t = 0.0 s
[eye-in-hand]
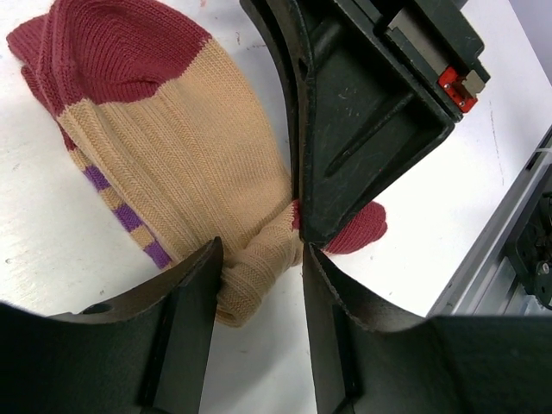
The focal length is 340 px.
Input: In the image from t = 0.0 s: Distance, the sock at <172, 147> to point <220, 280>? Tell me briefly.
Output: Estimated: 64 millimetres.
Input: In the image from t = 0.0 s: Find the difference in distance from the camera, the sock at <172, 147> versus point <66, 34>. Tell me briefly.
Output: 28 millimetres, approximately.
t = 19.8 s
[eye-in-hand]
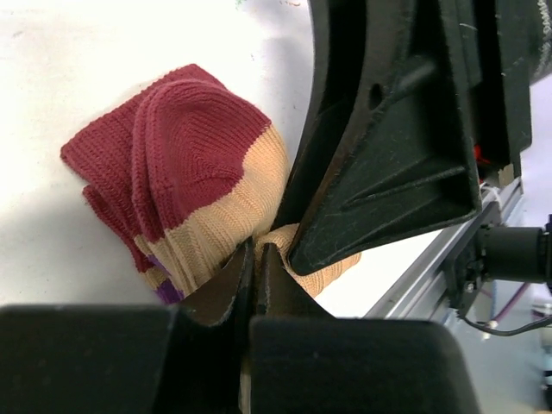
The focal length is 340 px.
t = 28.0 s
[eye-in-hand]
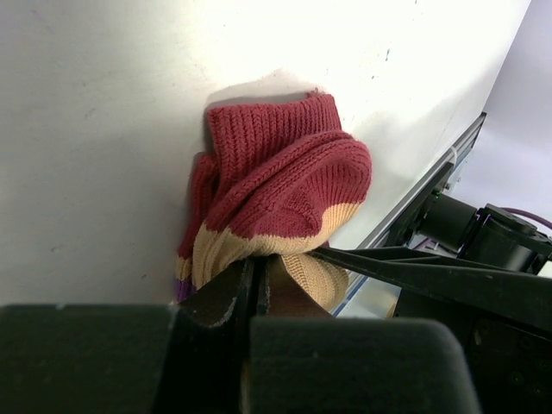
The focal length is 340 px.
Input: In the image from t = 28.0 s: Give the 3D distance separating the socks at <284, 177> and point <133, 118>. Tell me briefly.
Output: 48 millimetres
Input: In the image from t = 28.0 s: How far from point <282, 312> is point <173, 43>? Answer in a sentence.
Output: That's roughly 73 millimetres.
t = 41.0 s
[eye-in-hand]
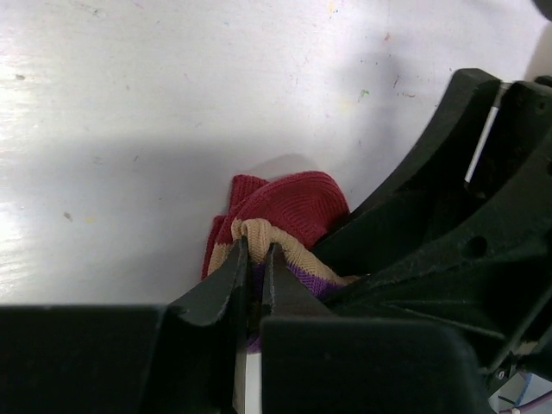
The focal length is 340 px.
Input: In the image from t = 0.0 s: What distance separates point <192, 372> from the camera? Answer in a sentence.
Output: The camera is 100 millimetres from point <192, 372>.
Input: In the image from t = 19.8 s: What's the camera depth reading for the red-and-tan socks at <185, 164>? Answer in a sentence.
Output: It's 124 millimetres away.
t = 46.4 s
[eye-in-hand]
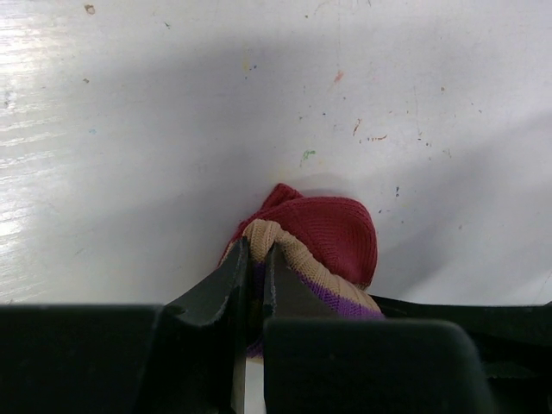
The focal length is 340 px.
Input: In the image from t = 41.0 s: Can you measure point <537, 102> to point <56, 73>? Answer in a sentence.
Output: They're about 169 millimetres apart.
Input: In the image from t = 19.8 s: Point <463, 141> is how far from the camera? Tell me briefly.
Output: Maybe 114 millimetres.
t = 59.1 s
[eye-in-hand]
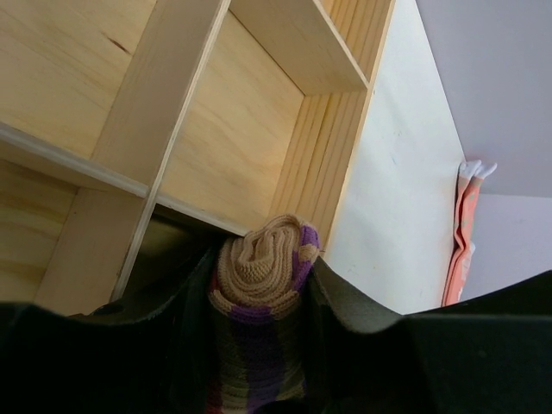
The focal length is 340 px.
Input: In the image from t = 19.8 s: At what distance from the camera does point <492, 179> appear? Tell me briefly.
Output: 130 millimetres, roughly.
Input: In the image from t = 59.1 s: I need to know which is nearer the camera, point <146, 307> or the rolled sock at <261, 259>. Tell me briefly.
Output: point <146, 307>
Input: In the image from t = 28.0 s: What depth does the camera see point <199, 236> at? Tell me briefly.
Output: Looks like 113 millimetres.
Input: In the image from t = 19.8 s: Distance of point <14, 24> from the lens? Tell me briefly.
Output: Roughly 112 millimetres.
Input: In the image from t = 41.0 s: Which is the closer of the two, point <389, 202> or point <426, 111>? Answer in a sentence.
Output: It's point <389, 202>.
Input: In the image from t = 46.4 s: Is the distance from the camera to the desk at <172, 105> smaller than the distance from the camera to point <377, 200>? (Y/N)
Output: Y
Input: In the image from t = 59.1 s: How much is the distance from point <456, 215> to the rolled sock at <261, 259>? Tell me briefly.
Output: Approximately 648 millimetres.
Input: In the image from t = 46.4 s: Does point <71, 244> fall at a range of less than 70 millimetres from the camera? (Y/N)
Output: N
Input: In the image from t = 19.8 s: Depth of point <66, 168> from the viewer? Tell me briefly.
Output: Around 121 millimetres.
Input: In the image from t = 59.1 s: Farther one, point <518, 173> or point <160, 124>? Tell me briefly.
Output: Point <518, 173>, by depth.
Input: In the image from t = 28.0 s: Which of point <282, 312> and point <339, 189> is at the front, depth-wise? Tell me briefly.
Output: Closer: point <282, 312>
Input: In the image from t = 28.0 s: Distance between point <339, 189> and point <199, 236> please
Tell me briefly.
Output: Estimated: 62 millimetres.
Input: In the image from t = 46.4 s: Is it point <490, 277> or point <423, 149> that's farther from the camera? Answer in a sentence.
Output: The more distant is point <490, 277>.
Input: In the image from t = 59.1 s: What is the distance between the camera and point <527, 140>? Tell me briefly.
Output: Looks like 570 millimetres.
